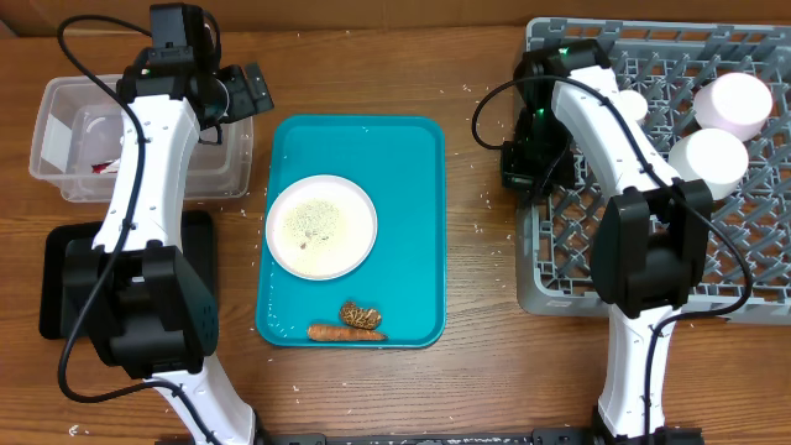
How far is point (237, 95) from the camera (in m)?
0.752
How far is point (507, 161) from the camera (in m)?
0.792
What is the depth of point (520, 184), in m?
0.784
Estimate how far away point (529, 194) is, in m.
0.798
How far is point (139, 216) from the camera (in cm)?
48.1
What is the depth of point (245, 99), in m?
0.752
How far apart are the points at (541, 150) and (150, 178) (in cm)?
47.9
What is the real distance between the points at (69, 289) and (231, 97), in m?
0.370
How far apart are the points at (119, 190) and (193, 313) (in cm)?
12.9
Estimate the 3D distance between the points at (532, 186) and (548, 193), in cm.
2.8
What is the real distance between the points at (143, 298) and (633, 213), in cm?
45.0
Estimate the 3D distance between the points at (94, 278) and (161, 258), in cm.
5.4
